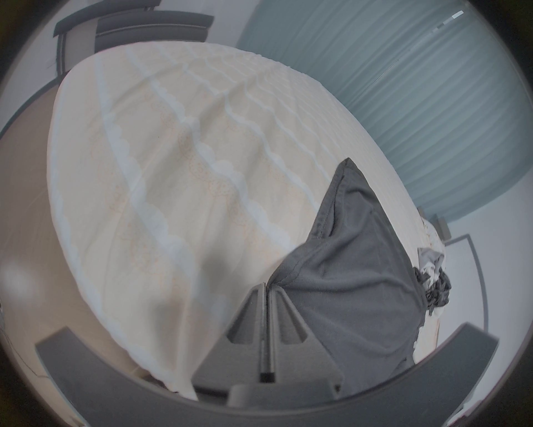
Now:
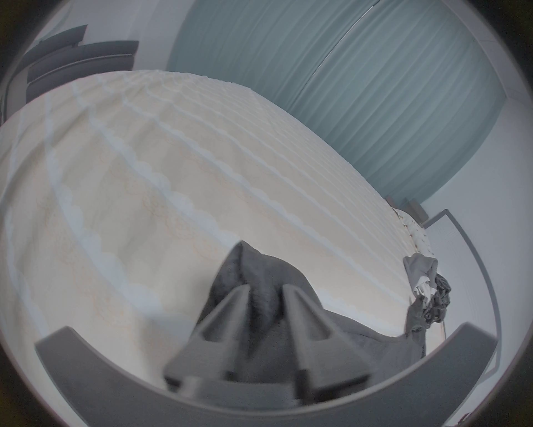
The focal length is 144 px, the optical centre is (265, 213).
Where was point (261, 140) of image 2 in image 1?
[341, 131]
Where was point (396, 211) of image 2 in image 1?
[423, 220]
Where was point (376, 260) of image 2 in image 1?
[398, 224]
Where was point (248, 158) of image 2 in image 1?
[339, 139]
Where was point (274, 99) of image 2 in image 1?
[336, 94]
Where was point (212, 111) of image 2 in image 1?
[313, 103]
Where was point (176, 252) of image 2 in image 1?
[330, 163]
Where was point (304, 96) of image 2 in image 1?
[363, 98]
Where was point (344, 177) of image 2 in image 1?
[386, 173]
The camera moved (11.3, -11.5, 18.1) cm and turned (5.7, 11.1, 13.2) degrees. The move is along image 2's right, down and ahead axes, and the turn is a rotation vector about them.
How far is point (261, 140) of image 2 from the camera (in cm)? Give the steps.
Same point in image 1: (341, 131)
Lens distortion: too large to triangulate
Estimated depth ≈ 28.6 cm
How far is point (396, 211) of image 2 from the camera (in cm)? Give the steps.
Same point in image 1: (423, 220)
Lens distortion: too large to triangulate
Estimated depth ≈ 96.8 cm
